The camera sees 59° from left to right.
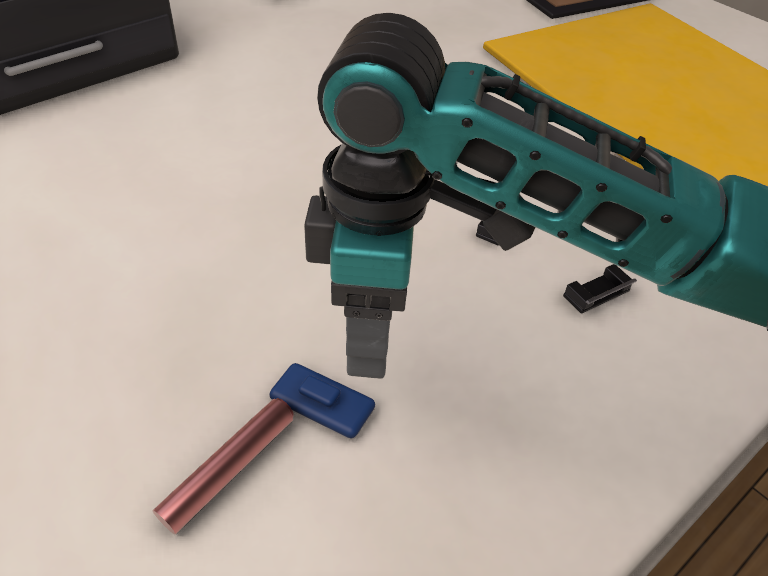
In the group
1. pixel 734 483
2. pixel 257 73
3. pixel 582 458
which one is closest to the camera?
pixel 582 458

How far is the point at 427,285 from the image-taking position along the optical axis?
2.381 feet

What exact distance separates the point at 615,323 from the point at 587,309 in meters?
0.031

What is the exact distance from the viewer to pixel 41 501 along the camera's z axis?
543mm

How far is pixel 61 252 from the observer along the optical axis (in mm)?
737

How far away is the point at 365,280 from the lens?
16.83 inches

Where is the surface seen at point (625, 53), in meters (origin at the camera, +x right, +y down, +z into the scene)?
(0.379, -0.368, 1.076)

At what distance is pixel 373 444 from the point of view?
591 mm

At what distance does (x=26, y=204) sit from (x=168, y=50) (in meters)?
0.351

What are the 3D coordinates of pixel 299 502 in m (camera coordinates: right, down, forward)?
(-0.068, 0.173, 0.552)

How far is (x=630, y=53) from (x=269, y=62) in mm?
563

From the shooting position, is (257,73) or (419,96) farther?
(257,73)

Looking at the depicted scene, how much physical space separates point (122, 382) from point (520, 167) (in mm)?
432

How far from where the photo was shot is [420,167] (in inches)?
15.94

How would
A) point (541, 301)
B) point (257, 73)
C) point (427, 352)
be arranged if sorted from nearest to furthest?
point (427, 352)
point (541, 301)
point (257, 73)

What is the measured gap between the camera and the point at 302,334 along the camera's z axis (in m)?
0.673

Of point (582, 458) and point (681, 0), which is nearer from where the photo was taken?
point (582, 458)

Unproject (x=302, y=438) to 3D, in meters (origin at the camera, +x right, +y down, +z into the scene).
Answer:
(-0.071, 0.130, 0.592)

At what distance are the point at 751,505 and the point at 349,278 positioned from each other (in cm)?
128.8

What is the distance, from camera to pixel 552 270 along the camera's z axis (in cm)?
74.9

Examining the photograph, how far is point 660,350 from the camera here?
0.677 m

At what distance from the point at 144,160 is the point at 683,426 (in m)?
0.680

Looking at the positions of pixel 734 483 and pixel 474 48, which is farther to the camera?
pixel 734 483
